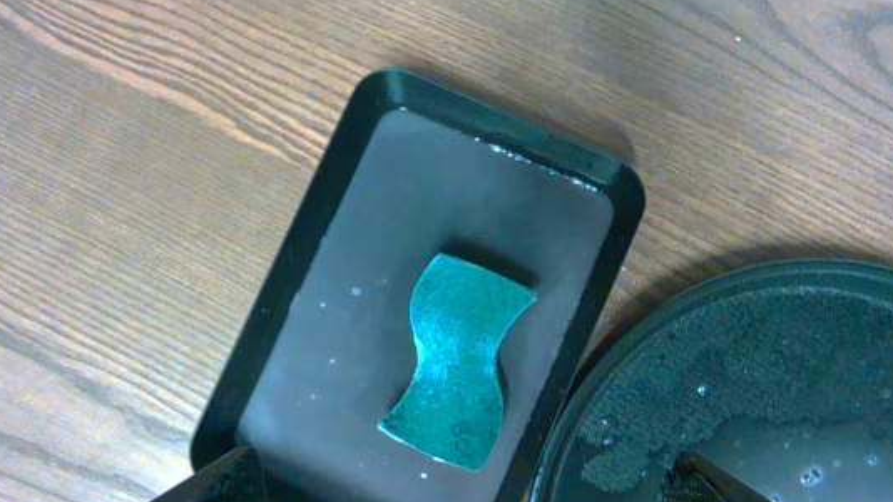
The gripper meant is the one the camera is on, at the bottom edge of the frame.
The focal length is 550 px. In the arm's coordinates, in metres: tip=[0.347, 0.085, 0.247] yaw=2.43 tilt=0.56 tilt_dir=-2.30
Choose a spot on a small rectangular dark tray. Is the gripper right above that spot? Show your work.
Small rectangular dark tray: pixel (445, 178)
Where the gripper would land: (459, 383)
Offset right in the image ≈ -0.011 m
Offset up in the image ≈ 0.133 m
Image right, in the arm's axes = (cos(yaw), sin(yaw)) = (cos(2.43), sin(2.43)) = (-0.757, 0.653)
Image up, in the arm's axes = (-sin(yaw), cos(yaw)) = (-0.653, -0.757)
Move = offset right · image right + offset up · image up = -0.011 · (-0.757, 0.653) + 0.133 · (-0.653, -0.757) = (-0.079, -0.108) m
Goal = tip + move = (0.347, 0.085) + (-0.079, -0.108) = (0.268, -0.023) m
Distance to move = √((-0.079)² + (-0.108)²) = 0.134 m
Lined up (within 0.02 m)? 0.134 ≥ 0.02, so no
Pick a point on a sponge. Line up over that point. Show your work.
Sponge: pixel (467, 303)
Where the gripper would land: (459, 383)
Offset right in the image ≈ 0.004 m
Offset up in the image ≈ 0.047 m
Image right, in the arm's axes = (cos(yaw), sin(yaw)) = (cos(2.43), sin(2.43)) = (-0.757, 0.653)
Image up, in the arm's axes = (-sin(yaw), cos(yaw)) = (-0.653, -0.757)
Move = offset right · image right + offset up · image up = 0.004 · (-0.757, 0.653) + 0.047 · (-0.653, -0.757) = (-0.034, -0.033) m
Goal = tip + move = (0.347, 0.085) + (-0.034, -0.033) = (0.313, 0.052) m
Distance to move = √((-0.034)² + (-0.033)²) = 0.047 m
Already lined up (within 0.02 m)? 0.047 ≥ 0.02, so no
